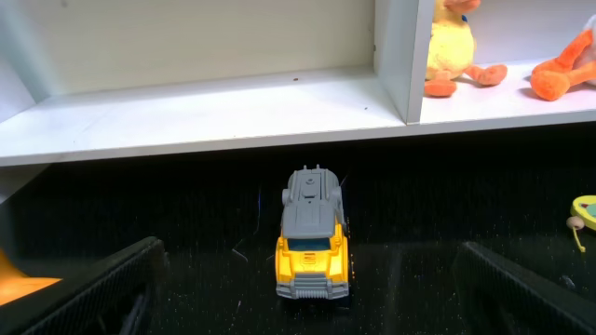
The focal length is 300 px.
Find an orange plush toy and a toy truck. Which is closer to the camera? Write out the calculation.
Orange plush toy: at (568, 71), depth ≈ 31.3 cm
Toy truck: at (311, 249), depth ≈ 22.6 cm
Compare the depths: 22.6 < 31.3
Closer to the camera: toy truck
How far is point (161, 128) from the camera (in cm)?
33.8
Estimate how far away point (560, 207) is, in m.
0.299
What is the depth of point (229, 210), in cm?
35.2
